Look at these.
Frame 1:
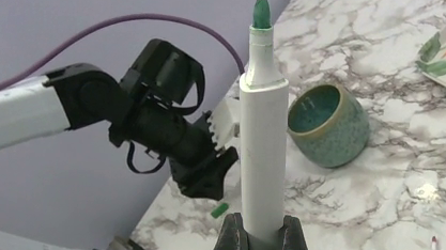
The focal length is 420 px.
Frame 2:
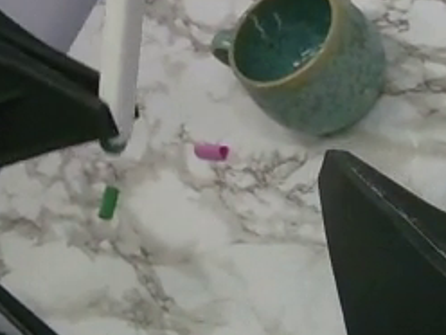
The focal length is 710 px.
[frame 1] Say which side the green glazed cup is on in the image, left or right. right
